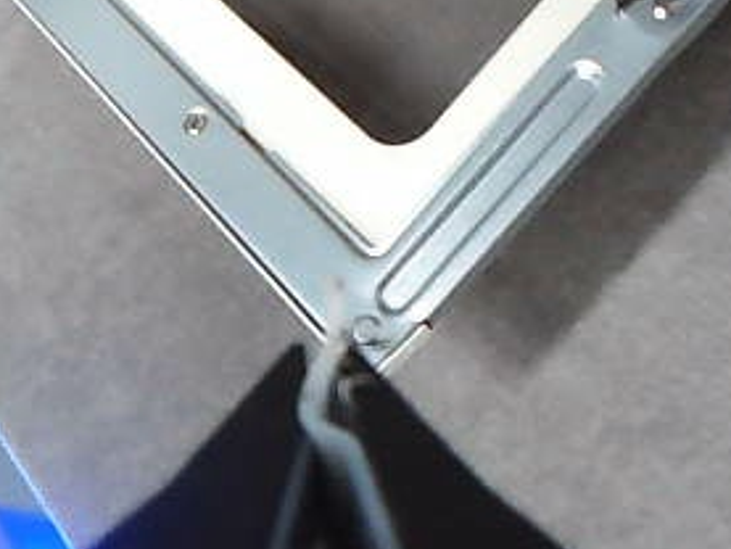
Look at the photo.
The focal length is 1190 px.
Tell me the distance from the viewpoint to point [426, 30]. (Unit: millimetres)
Relative to the camera, point [426, 30] sits at a depth of 330 millimetres.

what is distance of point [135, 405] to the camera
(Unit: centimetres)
The distance from the camera to point [135, 405] is 34.8 centimetres.

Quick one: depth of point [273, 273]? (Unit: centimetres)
The z-distance from the camera to point [273, 273] is 28.5 centimetres.

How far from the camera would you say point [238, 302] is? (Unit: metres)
Point [238, 302] sits 0.340 metres from the camera.

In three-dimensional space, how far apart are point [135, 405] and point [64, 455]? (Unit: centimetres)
The direct distance between point [135, 405] and point [64, 455] works out to 2.8 centimetres.

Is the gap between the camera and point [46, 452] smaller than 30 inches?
yes

